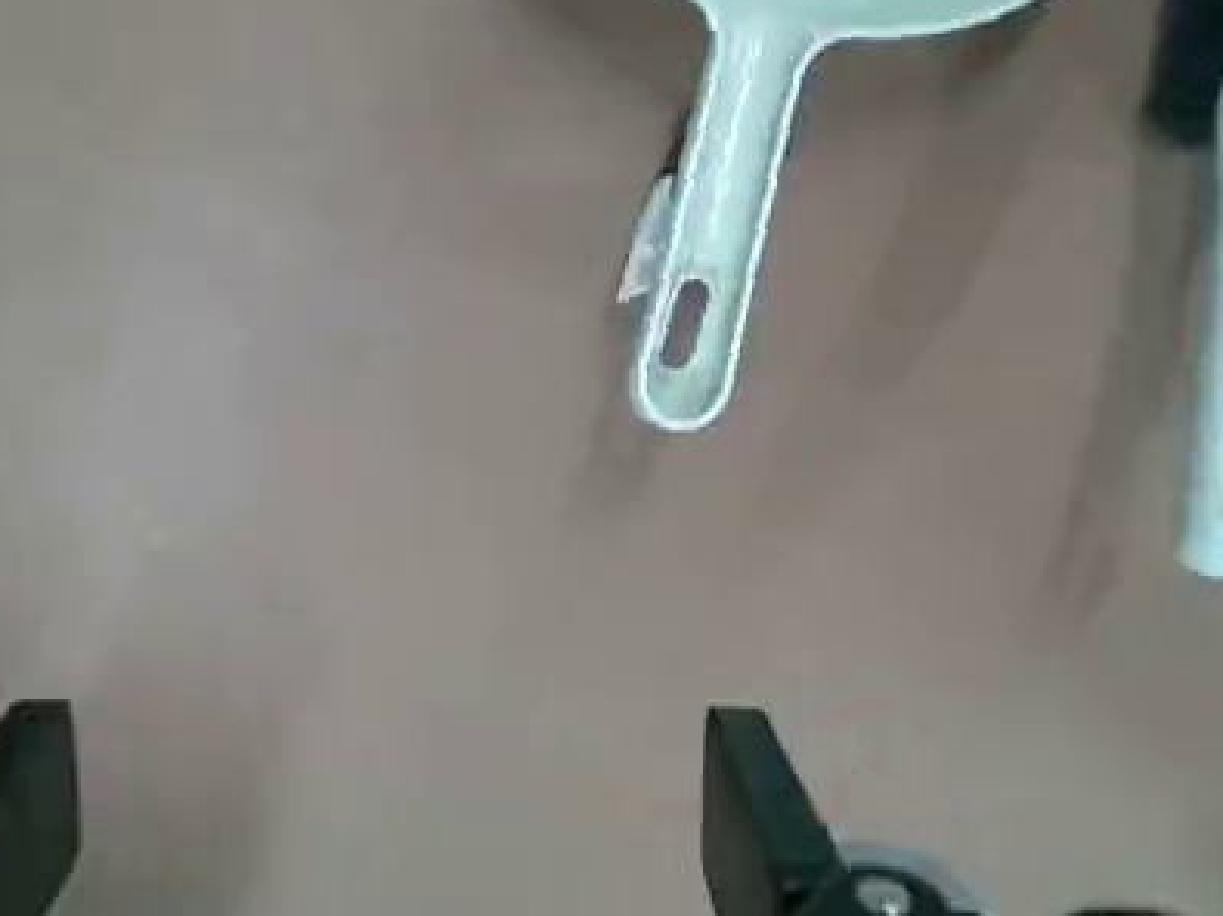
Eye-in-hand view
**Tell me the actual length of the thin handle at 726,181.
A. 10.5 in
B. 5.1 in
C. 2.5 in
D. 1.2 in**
B

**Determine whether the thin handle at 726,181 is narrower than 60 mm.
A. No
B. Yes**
B

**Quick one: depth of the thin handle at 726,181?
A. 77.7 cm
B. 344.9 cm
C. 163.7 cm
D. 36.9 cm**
D

